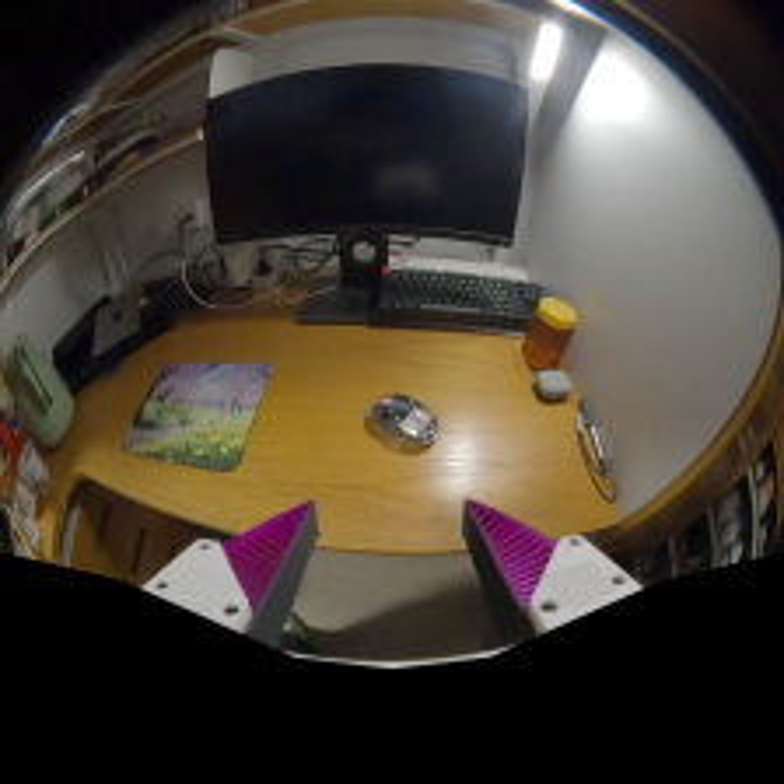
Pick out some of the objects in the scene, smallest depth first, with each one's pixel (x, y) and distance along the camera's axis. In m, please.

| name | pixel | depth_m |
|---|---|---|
| computer mouse | [400, 421] | 0.408 |
| colorful mouse pad | [197, 414] | 0.426 |
| orange bottle yellow lid | [554, 313] | 0.457 |
| black keyboard | [477, 302] | 0.572 |

